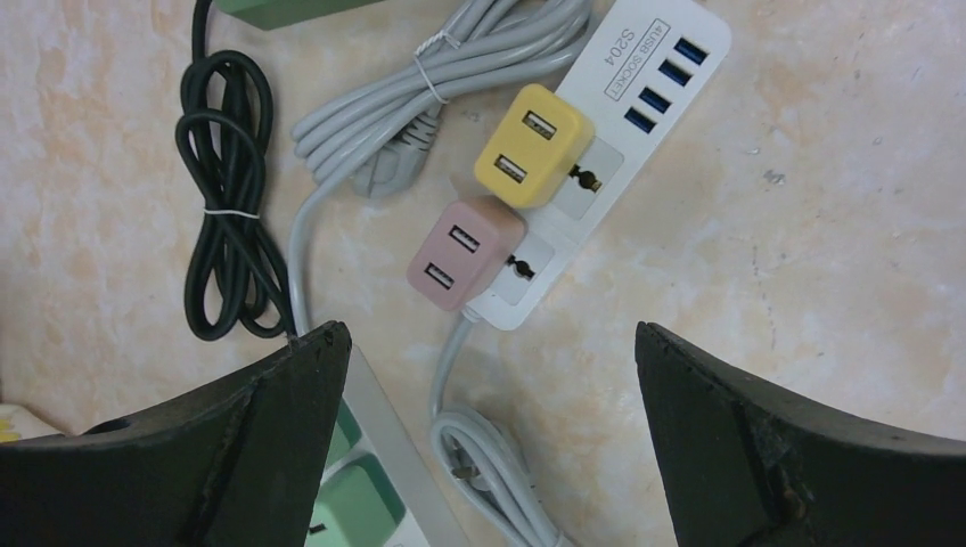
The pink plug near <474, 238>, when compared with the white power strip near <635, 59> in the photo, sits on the left.
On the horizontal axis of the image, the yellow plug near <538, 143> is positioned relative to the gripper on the right.
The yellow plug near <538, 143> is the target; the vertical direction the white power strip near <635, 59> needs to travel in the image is down.
